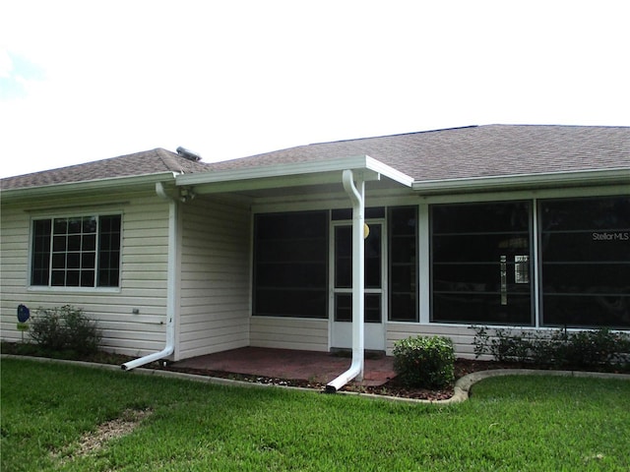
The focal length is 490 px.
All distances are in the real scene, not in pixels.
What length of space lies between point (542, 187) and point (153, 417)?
5.86 meters

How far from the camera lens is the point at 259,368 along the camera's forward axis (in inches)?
274

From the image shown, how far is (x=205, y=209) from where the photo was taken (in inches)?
325

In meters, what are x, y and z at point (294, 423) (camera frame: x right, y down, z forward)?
(-0.18, 1.67, 4.38)

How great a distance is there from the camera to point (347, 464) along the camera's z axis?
3.54 m

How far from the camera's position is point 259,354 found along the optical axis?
8.12 meters

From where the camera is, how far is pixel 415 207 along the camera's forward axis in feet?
25.7

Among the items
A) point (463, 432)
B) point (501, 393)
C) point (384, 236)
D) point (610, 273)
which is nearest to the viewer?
point (463, 432)

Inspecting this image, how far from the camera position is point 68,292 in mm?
8570

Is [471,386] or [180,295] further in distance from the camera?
[180,295]

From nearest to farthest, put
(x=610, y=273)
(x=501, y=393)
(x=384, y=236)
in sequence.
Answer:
(x=501, y=393)
(x=610, y=273)
(x=384, y=236)

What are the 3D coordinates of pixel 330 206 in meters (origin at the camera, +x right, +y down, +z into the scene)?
(0.26, -0.52, 8.52)

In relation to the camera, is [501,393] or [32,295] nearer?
[501,393]

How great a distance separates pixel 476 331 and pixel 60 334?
656cm

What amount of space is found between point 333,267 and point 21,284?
5.83 meters

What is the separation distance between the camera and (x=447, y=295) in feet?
24.9

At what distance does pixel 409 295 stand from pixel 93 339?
17.0ft

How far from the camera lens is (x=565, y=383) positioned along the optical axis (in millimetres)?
5637

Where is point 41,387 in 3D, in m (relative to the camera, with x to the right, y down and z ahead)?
(-3.18, 1.77, 5.75)

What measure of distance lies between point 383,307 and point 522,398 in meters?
3.13

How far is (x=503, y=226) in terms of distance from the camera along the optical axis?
7375 millimetres

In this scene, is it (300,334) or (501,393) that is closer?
(501,393)

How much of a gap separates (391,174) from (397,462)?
386 cm
